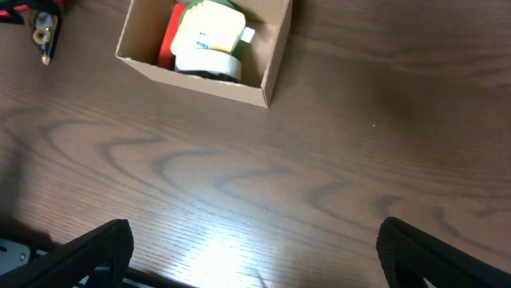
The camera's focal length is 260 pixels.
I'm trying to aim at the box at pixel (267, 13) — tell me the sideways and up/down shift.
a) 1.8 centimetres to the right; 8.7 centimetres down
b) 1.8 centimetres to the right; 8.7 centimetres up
b
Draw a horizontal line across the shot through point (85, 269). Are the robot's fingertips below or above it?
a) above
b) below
a
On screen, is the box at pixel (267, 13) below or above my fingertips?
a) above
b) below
a
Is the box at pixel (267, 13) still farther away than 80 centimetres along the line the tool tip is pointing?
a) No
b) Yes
a
